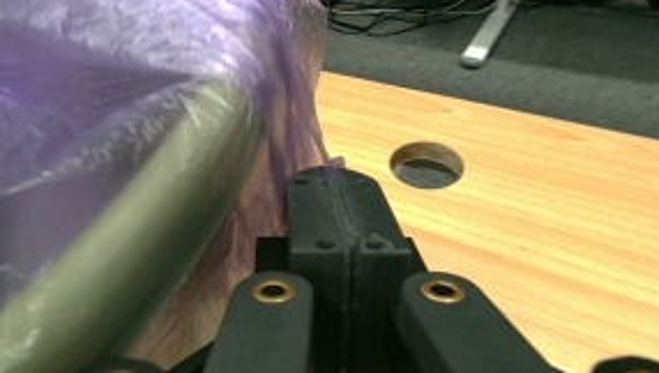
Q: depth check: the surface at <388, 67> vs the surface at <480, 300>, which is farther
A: the surface at <388, 67>
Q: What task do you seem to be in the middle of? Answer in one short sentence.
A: I seem to be gripping and handling a thin, see-through purple plastic bag or liner.
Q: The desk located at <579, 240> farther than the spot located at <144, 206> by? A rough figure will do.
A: about 225mm
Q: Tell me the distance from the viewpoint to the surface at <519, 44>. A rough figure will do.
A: about 1714mm
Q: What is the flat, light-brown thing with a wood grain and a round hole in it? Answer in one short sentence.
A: It is a wooden desk top.
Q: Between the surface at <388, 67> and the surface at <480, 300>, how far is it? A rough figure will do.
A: about 1646mm
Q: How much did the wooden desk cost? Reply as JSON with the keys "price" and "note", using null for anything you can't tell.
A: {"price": null, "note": "The desk's price can't be told from the photo."}
